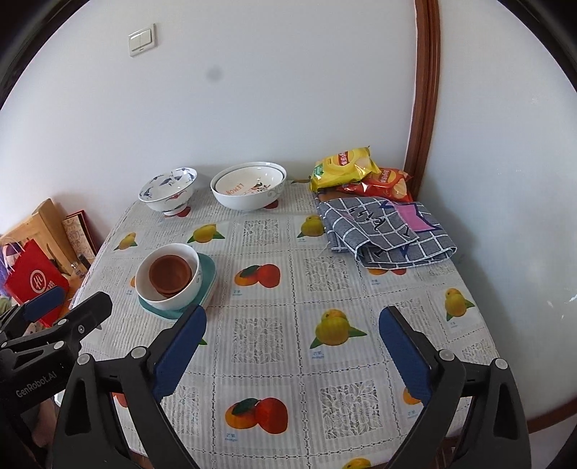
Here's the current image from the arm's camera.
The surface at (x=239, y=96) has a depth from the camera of 19.5 in.
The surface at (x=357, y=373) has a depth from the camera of 10.5 in.
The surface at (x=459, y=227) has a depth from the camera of 19.6 in.
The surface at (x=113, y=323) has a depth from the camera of 12.2 in.
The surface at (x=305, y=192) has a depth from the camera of 23.7 in.
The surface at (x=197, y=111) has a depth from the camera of 19.8 in.
